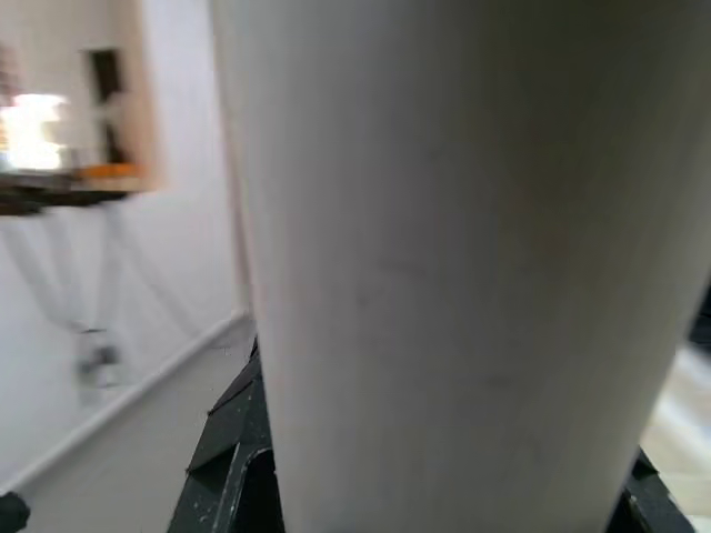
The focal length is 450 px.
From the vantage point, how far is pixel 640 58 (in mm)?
43

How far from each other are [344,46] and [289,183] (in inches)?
0.61

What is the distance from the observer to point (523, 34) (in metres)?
0.043

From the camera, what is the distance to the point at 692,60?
4.4 centimetres

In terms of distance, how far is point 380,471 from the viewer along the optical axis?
57 mm

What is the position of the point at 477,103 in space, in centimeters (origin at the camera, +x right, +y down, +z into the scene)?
(1.2, -1.6, 4.4)

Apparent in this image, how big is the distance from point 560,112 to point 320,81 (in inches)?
0.96

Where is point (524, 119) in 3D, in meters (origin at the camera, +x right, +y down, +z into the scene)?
(0.017, -0.014, 0.044)

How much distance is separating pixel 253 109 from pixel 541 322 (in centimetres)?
4.0

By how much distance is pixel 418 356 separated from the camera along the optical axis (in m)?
0.051

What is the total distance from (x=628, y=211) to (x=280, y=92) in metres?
0.039

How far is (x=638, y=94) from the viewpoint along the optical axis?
4.4cm

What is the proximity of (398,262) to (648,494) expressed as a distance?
0.051 m

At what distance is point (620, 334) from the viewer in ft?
0.163

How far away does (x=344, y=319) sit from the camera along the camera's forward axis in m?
0.052

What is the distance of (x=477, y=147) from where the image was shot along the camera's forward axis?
45mm

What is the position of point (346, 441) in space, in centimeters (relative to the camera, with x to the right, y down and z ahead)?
(-0.1, 2.3, 5.8)
